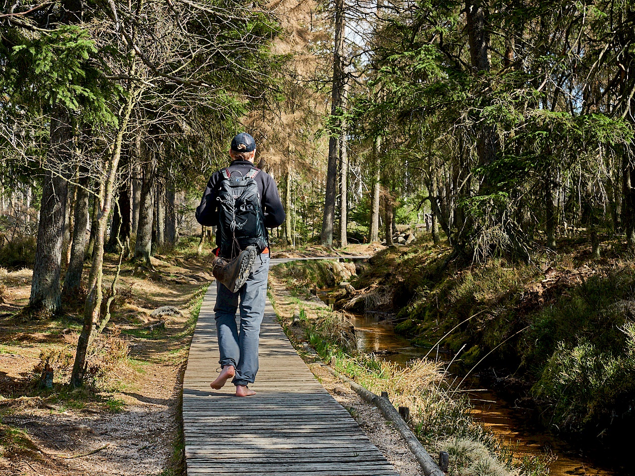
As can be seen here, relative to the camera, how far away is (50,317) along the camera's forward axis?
943 centimetres

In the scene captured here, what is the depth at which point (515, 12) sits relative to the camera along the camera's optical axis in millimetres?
9711

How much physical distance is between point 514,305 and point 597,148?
10.7ft

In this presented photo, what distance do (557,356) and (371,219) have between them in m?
22.6

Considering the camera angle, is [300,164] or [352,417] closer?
[352,417]

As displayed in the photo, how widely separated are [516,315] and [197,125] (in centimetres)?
735

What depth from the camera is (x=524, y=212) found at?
10328mm

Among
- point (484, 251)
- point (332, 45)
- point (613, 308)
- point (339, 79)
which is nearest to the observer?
point (613, 308)

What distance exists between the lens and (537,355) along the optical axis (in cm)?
877

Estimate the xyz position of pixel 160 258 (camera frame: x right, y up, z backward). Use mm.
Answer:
(-6413, -823, -21594)

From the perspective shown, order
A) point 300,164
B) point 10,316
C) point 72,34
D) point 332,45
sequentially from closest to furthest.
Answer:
point 72,34, point 10,316, point 300,164, point 332,45

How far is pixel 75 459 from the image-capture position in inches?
150

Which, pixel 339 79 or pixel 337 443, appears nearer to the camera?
pixel 337 443

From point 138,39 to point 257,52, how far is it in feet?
16.9

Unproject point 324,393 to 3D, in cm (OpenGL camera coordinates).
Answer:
(7, -159, -538)

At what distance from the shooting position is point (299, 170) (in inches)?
912

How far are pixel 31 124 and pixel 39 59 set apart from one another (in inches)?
96.3

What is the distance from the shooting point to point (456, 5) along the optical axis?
1143 centimetres

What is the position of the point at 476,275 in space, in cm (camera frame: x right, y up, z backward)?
(374, -90, -1245)

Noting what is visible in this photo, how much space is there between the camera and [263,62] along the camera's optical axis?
12648 mm

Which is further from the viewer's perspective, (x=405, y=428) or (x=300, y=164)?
(x=300, y=164)

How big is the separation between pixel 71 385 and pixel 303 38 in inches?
716

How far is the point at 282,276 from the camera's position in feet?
63.2
